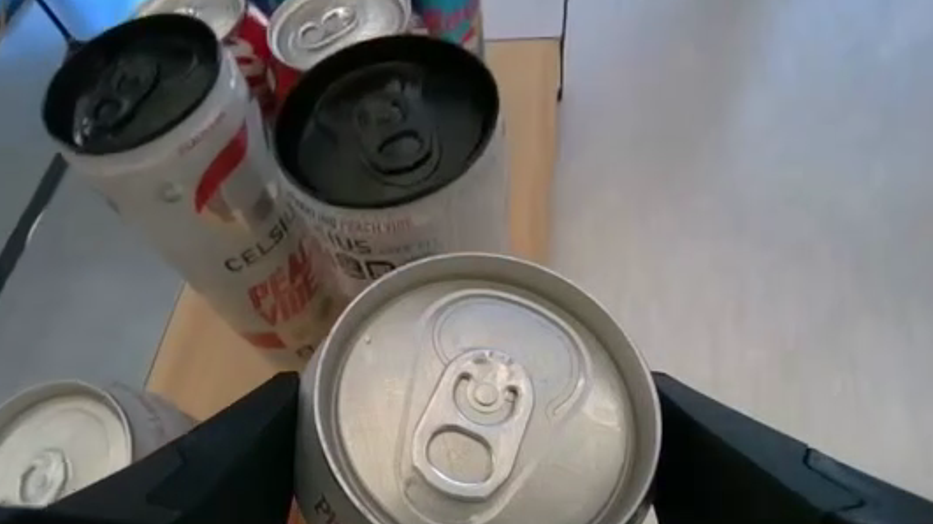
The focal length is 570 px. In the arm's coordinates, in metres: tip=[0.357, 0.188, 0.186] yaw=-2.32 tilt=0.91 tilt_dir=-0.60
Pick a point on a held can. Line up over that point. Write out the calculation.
Held can: at (477, 407)
Where the gripper would land: (442, 406)
Gap right in the picture ≈ 0.007 m
Gap up in the picture ≈ -0.007 m
Picture right, in the arm's axes = (cos(yaw), sin(yaw)) = (cos(-2.32), sin(-2.32)) = (-0.681, -0.732)
Picture up, in the arm's axes = (-sin(yaw), cos(yaw)) = (0.732, -0.681)
Move = gap right * picture right + gap up * picture up = 0.007 * (-0.681, -0.732) + (-0.007) * (0.732, -0.681) = (-0.010, 0.000) m
Goal = tip + move = (0.357, 0.188) + (-0.010, 0.000) = (0.347, 0.188) m
Length of the move = sqrt((-0.010)^2 + 0.000^2) = 0.010 m
Lined up to begin with (within 0.02 m)? 0.010 < 0.02, so yes
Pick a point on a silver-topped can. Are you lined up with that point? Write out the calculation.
Silver-topped can: at (44, 468)
Where the gripper would land: (442, 406)
Gap right in the picture ≈ -0.106 m
Gap up in the picture ≈ 0.000 m
Picture right, in the arm's axes = (cos(yaw), sin(yaw)) = (cos(-2.32), sin(-2.32)) = (-0.681, -0.732)
Picture up, in the arm's axes = (-sin(yaw), cos(yaw)) = (0.732, -0.681)
Move = gap right * picture right + gap up * picture up = -0.106 * (-0.681, -0.732) + 0.000 * (0.732, -0.681) = (0.072, 0.078) m
Goal = tip + move = (0.357, 0.188) + (0.072, 0.078) = (0.429, 0.266) m
Length of the move = sqrt(0.072^2 + 0.078^2) = 0.106 m
Lined up (within 0.02 m)? 0.106 >= 0.02, so no
